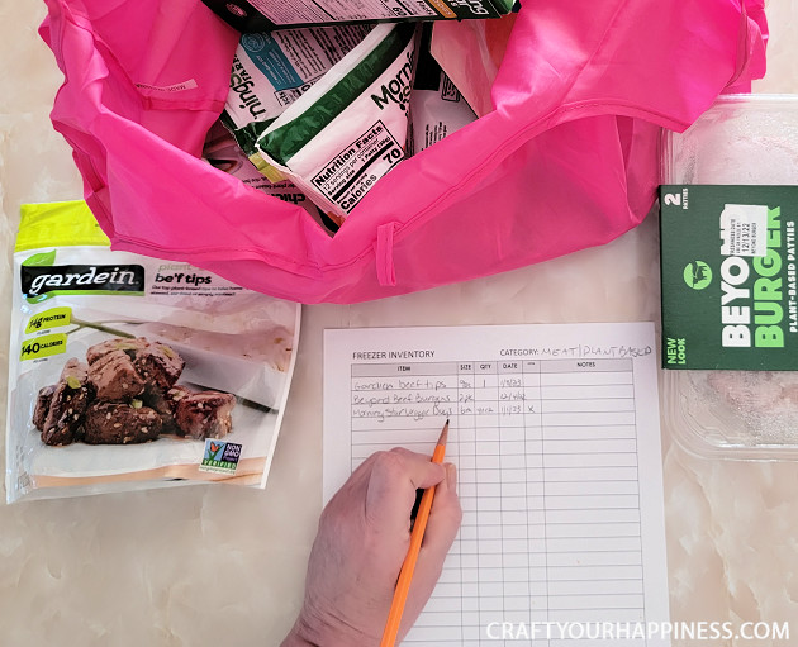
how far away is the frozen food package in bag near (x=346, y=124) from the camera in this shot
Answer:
Approx. 25 inches.
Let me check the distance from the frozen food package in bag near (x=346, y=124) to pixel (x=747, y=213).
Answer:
Approx. 10 inches.
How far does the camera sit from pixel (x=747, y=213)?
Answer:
Approx. 27 inches.
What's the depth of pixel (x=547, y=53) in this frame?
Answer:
Approx. 24 inches.
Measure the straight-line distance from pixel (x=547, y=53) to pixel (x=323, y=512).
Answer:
Approx. 12 inches.
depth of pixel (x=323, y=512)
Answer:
Approx. 28 inches.
